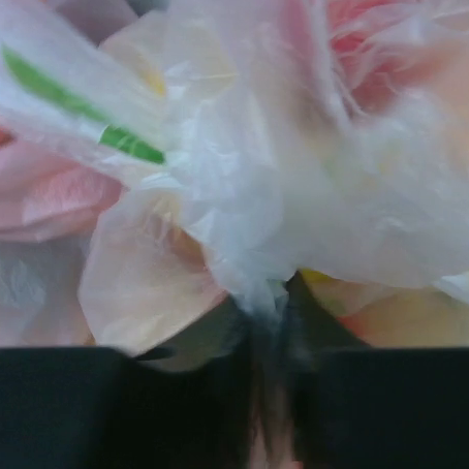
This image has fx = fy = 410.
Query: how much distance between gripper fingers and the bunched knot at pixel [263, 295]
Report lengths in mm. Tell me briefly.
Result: Straight-line range from the fingertips to the bunched knot at pixel [263, 295]: 32 millimeters.
